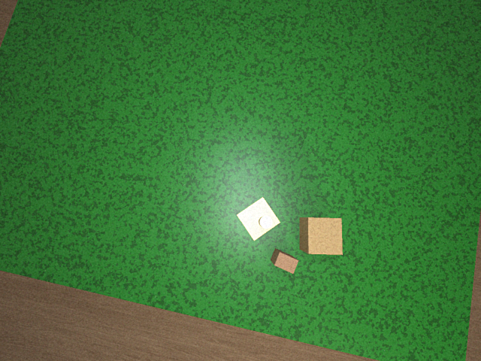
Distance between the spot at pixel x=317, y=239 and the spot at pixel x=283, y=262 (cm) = 8.5
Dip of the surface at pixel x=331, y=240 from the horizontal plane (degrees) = 0
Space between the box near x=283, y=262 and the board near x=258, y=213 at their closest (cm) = 4.2
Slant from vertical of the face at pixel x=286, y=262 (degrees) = 90
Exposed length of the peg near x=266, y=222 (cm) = 5.7
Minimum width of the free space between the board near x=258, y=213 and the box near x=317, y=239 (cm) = 4.7
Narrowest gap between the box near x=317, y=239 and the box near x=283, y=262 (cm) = 2.3
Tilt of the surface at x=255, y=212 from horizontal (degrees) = 0
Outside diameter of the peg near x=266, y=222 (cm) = 2.6
